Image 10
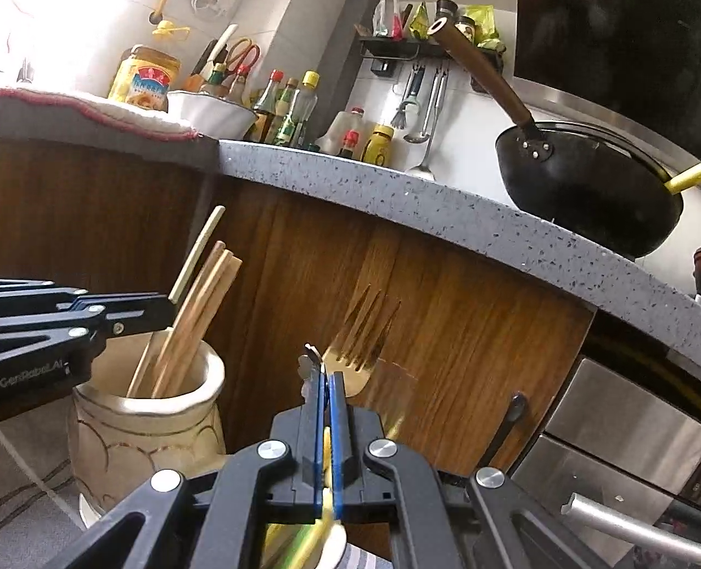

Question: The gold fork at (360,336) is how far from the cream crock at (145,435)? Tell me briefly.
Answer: 4.5 in

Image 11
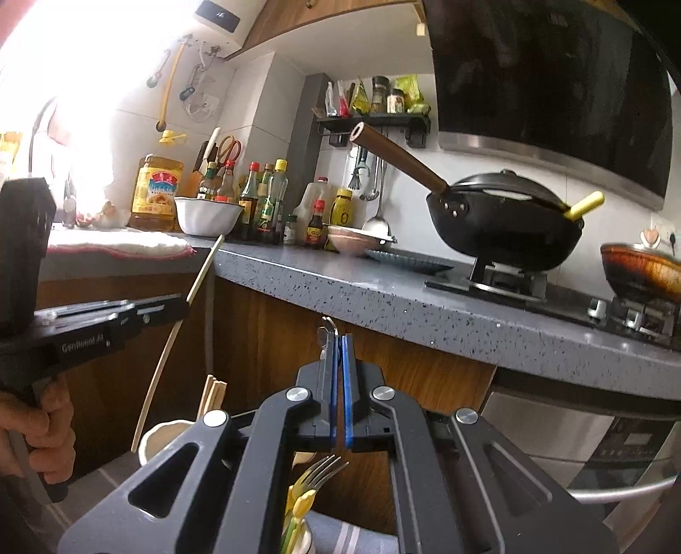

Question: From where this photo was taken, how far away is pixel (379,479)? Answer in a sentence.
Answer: Pixel (379,479) sits about 12.0 in away.

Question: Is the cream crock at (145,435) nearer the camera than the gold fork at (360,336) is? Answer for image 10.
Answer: yes

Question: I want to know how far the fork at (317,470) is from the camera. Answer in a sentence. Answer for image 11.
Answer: I'd say 6.6 in.

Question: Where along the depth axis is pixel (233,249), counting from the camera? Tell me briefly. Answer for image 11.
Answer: 16.7 in from the camera.

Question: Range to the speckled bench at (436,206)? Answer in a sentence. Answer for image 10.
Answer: It's 10.2 in away.

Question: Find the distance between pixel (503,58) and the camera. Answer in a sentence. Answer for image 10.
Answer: It's 27.4 in away.

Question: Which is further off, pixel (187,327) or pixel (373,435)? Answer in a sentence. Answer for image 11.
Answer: It would be pixel (187,327).

